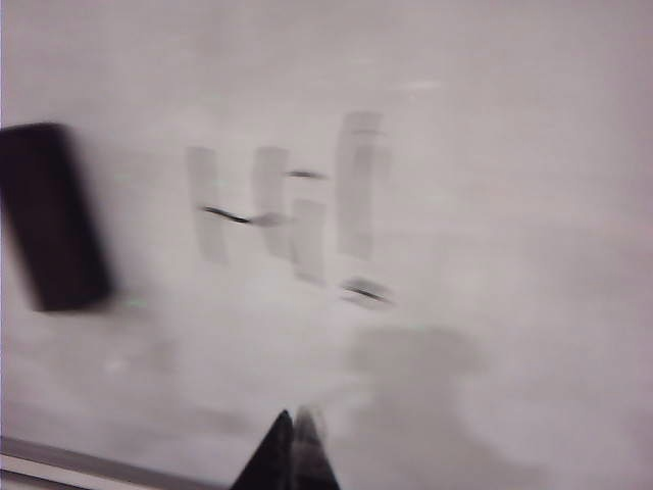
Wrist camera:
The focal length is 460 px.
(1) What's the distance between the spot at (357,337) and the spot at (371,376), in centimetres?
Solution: Approximately 3.2 centimetres.
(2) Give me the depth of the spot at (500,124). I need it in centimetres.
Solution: Approximately 26.6 centimetres.
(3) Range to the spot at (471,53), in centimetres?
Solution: Approximately 25.9 centimetres.
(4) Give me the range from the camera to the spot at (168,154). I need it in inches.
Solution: Approximately 12.3 inches.
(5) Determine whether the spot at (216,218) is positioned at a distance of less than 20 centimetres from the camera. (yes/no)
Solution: No.
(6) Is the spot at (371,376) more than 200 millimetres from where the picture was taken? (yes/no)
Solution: Yes.
